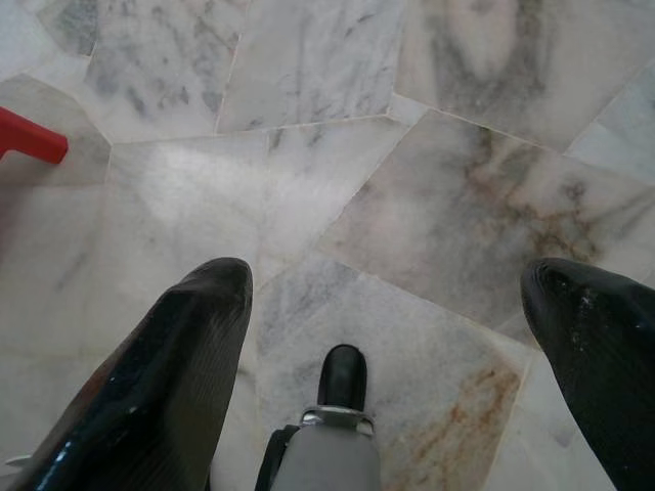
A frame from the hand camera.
Input: The spot at column 160, row 142 vs the spot at column 410, row 416: is the first one farther from the camera? Write 1 for yes and 0 for no.
Output: 1
Input: distance from camera to the spot at column 273, row 144?
Output: 77.0 centimeters
Input: Work out how far the spot at column 447, row 52 is from the camera's viewpoint.
Output: 76.8 centimeters
Input: How far is the spot at column 312, row 346 from me, looking through this camera?
Output: 69.0 centimeters
Input: How much distance separates the camera from the spot at column 438, row 343?
Output: 67.2 centimeters
Input: From the spot at column 273, row 144, how far is the spot at column 447, row 52?
Output: 36.4 centimeters
Input: Now find how far the spot at column 165, row 213 is from the spot at column 438, row 343.
Output: 53.4 centimeters
Input: How far does the camera sit from the spot at column 165, row 213?
Output: 77.2 centimeters
